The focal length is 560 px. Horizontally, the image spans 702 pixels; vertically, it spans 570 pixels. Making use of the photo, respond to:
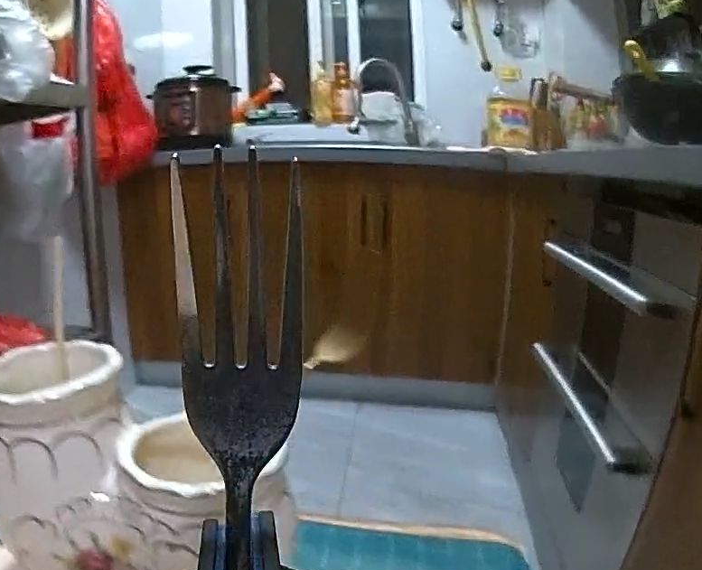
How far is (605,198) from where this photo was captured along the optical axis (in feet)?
2.775

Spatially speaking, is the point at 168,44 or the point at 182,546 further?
the point at 168,44

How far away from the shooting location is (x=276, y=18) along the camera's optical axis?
85.23 inches

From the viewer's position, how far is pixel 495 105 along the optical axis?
1.802 meters

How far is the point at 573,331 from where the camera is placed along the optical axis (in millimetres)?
995

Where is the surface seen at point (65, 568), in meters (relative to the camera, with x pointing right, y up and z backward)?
(-0.141, -0.140, -0.224)

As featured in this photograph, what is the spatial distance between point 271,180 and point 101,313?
2.586 ft

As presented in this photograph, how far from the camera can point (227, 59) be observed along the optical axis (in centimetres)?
212.7

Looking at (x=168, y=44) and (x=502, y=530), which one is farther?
(x=168, y=44)

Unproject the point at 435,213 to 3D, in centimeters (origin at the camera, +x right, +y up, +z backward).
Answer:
(24.6, 21.0, -159.9)

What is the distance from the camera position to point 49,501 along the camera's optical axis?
0.215 metres

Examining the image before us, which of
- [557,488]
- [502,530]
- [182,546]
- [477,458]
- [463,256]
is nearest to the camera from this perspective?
[182,546]

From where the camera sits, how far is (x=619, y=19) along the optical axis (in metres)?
1.661

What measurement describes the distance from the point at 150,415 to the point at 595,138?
1.693 meters

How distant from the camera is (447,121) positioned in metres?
2.049

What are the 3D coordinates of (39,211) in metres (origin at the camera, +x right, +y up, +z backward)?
(-0.639, 0.180, -1.036)

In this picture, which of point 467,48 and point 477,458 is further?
point 467,48

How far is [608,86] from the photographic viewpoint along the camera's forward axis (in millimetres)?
1740

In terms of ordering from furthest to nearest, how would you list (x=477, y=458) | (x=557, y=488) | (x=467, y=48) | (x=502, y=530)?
(x=467, y=48) → (x=477, y=458) → (x=502, y=530) → (x=557, y=488)

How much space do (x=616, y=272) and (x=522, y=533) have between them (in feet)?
2.146

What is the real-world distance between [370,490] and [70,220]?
102.6cm

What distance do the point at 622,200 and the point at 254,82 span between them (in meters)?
1.801

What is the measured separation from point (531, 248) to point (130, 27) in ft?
4.956
